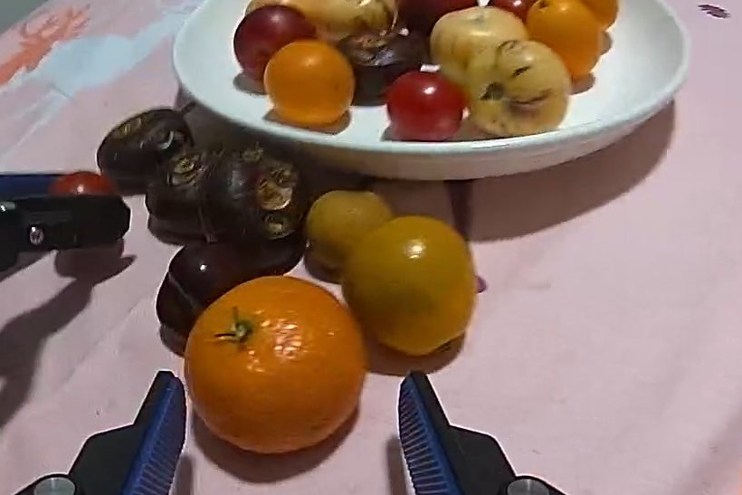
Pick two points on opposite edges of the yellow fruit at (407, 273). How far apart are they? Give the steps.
Actual size ≈ 3.7 cm
Edges: (378, 227), (450, 342)
Size in the image = √((450 − 378)² + (342 − 227)²) = 136 px
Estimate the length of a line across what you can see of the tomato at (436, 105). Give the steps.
Actual size ≈ 2.9 cm
Edges: (387, 105), (465, 105)
Size in the image = 465 − 387 = 78 px
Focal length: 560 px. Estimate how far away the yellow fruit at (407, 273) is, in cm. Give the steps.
Depth = focal length × actual size / size in the image = 560 × 3.7 / 136 = 15.2 cm
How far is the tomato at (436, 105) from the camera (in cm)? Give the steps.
Depth = focal length × actual size / size in the image = 560 × 2.9 / 78 = 20.8 cm
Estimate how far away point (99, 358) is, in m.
0.17
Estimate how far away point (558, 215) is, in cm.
18.5
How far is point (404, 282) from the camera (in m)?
0.14
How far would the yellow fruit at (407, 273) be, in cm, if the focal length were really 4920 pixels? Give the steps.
Depth = focal length × actual size / size in the image = 4920 × 3.7 / 136 = 133.9 cm
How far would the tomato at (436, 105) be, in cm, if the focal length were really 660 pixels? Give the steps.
Depth = focal length × actual size / size in the image = 660 × 2.9 / 78 = 24.5 cm
